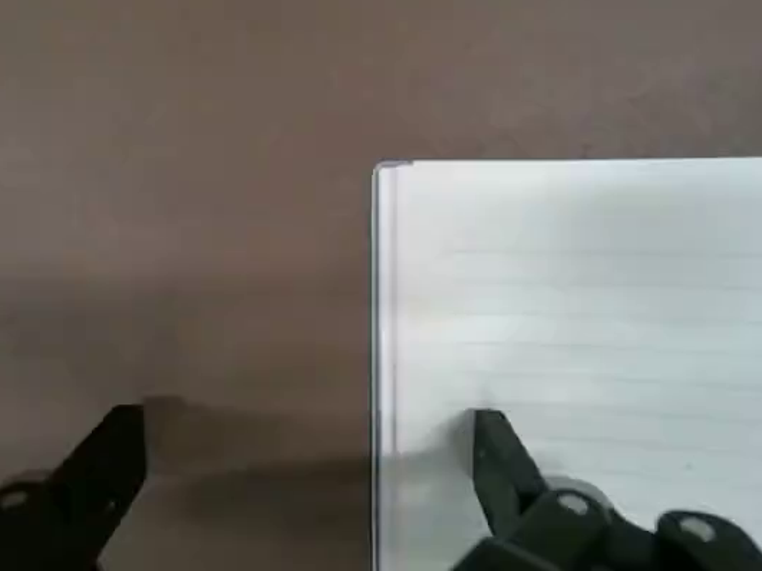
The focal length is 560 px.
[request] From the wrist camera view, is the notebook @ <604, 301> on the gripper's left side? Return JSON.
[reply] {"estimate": false}
